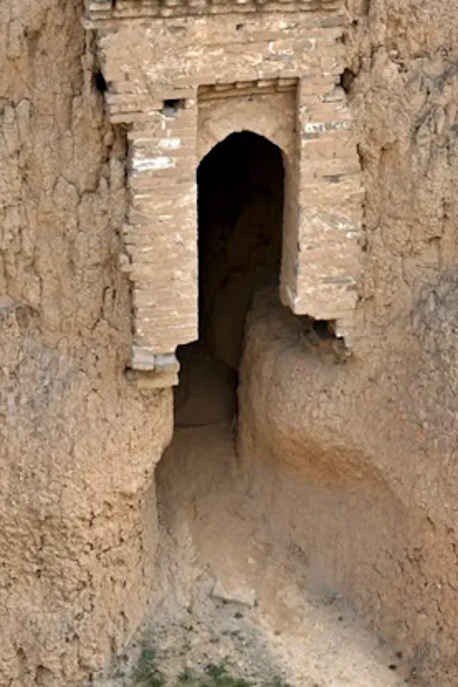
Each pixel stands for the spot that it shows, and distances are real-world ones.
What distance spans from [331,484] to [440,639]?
1891 millimetres

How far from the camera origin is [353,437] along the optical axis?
1306 centimetres

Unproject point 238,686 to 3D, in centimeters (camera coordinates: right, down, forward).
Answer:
(10, 331, 1291)

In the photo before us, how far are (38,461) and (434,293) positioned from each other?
13.3 feet

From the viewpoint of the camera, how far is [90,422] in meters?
12.4

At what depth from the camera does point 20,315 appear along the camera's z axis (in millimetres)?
12369

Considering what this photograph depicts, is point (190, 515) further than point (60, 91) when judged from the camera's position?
Yes

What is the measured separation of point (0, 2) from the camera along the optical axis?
11.5m

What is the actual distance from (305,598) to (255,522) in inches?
38.7

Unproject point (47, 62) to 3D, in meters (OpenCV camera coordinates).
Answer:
(-1.64, -2.54, 11.77)

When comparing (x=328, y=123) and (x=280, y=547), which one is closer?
(x=328, y=123)

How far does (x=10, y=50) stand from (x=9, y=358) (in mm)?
2832

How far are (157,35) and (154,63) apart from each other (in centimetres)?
24

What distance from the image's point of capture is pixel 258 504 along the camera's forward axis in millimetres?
14215

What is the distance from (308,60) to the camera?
11590 mm

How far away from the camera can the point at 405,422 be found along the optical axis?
12.7 m

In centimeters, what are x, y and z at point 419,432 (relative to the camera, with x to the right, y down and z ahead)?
(182, 85, 1259)

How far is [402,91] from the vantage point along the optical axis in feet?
39.7

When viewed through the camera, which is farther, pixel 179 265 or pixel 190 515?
pixel 190 515

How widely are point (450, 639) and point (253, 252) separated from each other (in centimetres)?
499

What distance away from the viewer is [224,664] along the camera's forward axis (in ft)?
43.1
